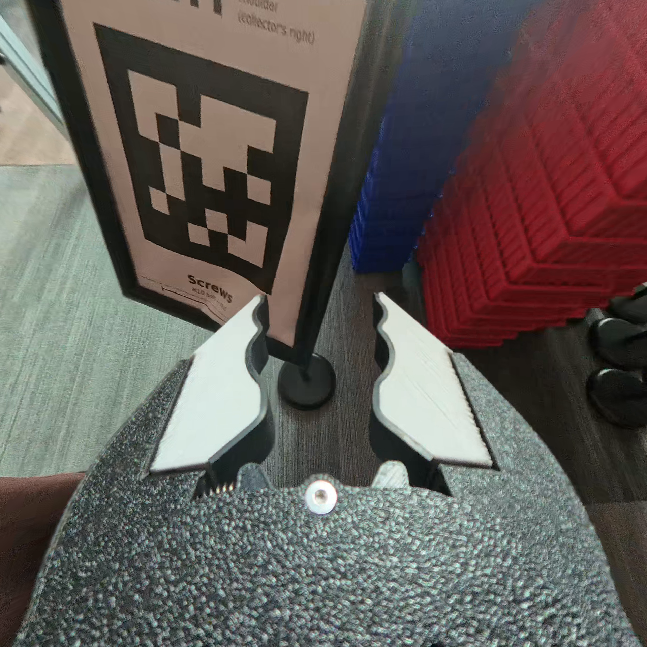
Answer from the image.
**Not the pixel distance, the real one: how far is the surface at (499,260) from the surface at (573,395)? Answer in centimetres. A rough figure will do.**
85 centimetres

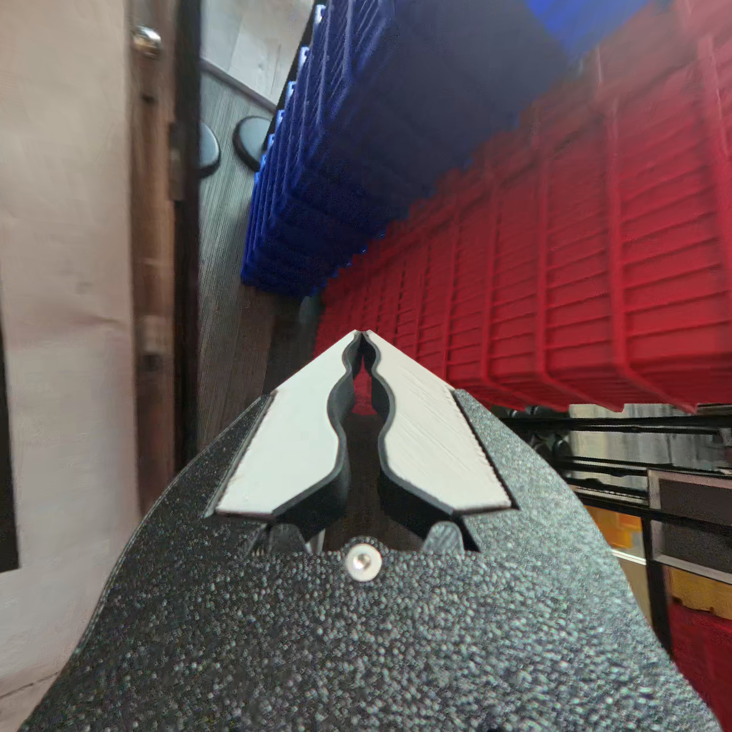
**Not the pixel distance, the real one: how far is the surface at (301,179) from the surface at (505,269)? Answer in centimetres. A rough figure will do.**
44 centimetres

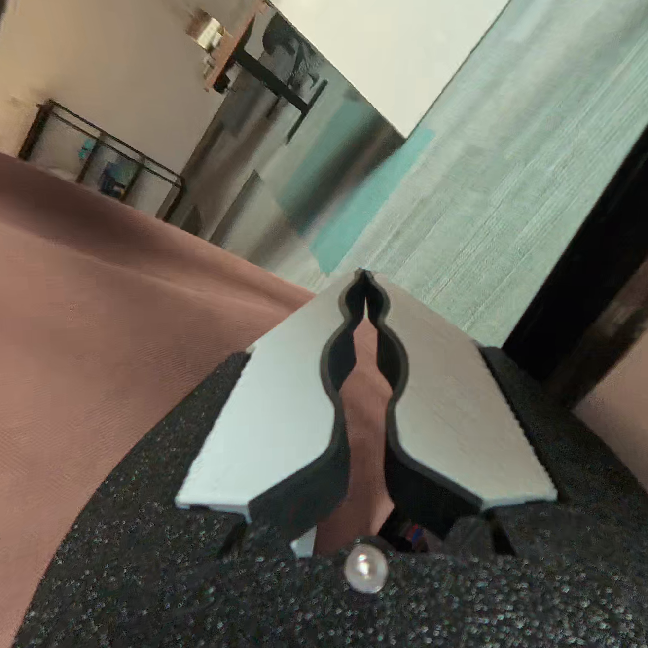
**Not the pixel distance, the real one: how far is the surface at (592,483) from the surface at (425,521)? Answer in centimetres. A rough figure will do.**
3 centimetres

